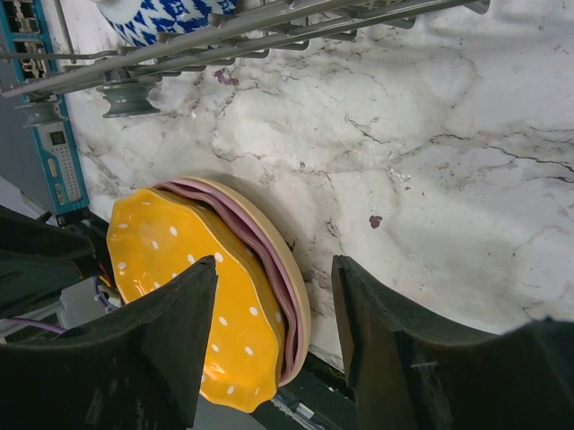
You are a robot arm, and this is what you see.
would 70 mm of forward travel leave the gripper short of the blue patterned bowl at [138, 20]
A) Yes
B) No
A
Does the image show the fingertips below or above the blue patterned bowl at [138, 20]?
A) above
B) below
B
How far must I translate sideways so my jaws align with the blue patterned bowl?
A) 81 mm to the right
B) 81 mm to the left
B
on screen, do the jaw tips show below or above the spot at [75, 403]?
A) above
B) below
A
